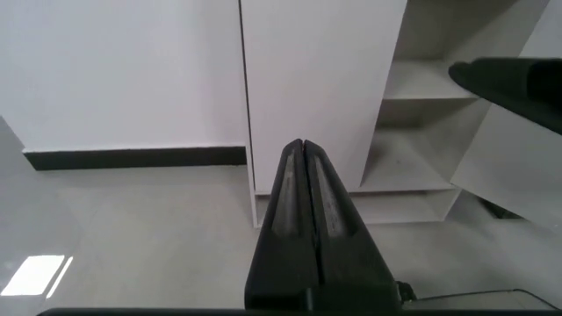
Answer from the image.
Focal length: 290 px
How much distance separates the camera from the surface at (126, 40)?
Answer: About 522 millimetres from the camera.
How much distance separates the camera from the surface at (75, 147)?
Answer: About 657 millimetres from the camera.
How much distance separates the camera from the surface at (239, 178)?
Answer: About 657 millimetres from the camera.
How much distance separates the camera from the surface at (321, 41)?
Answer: About 372 millimetres from the camera.
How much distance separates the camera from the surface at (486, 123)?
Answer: About 458 millimetres from the camera.
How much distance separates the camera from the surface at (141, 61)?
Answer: About 544 millimetres from the camera.
